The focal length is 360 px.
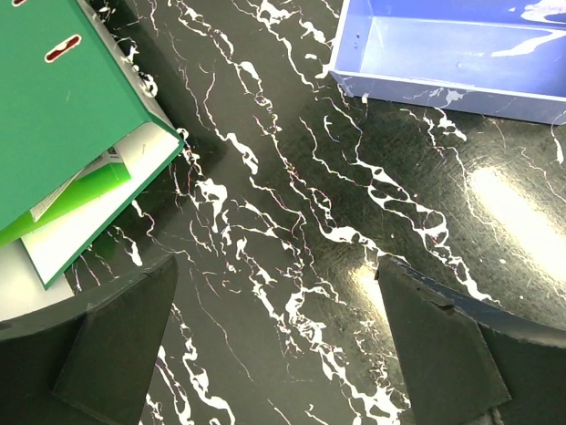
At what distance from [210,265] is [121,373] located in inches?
10.89

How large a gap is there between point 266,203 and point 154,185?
0.459 ft

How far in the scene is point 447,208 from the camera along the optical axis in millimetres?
292

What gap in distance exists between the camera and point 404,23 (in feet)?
0.99

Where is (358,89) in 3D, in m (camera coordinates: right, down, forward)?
(0.063, -0.102, 0.294)

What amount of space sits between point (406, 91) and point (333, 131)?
7.8 centimetres

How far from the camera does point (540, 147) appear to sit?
27.0 centimetres

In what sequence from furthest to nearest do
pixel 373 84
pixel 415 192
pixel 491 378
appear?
1. pixel 415 192
2. pixel 373 84
3. pixel 491 378

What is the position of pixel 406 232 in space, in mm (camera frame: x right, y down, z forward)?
(105, 17, 304)

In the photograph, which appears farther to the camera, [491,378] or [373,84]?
[373,84]

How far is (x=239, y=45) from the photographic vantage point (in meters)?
0.36

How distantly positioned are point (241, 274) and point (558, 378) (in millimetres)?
318

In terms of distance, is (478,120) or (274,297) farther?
(274,297)

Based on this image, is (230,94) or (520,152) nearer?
(520,152)

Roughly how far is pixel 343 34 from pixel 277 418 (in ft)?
1.13

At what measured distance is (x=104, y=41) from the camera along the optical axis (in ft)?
1.15

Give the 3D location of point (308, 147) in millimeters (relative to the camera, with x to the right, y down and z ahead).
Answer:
(24, -61, 336)

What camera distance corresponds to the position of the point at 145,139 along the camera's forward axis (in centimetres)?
40.0

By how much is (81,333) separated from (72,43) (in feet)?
1.17

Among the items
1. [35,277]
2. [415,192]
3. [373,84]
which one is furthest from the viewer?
[35,277]

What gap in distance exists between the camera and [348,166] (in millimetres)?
322

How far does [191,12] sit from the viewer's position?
38.6 cm

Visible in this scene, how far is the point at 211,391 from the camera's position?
1.215 feet
